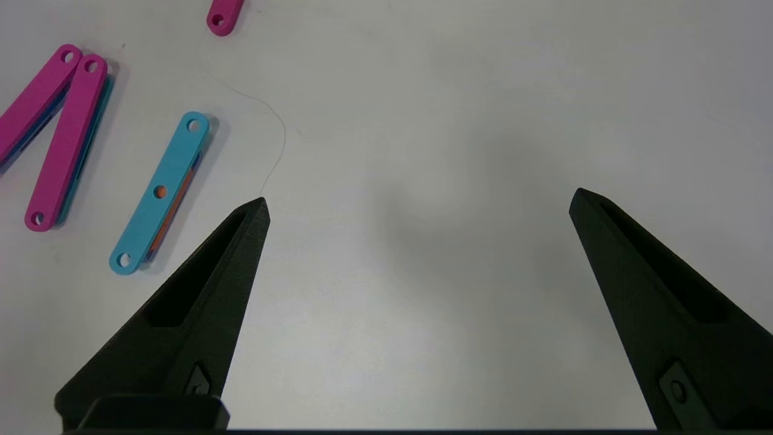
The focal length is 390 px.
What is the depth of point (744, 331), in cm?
7.3
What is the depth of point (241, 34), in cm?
28.5
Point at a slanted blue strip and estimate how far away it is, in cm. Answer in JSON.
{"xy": [183, 148], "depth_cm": 26.3}
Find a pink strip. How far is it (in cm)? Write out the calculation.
Position in the image: (49, 192)
Edge pixels: (36, 231), (97, 56)
Size in the image = √((97 - 36)² + (231 - 56)²) = 185 px
Physical size ≈ 12.8 cm
Depth = focal length · physical size / size in the image = 390 · 12.8 / 185 = 27.0 cm
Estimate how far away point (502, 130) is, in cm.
26.5
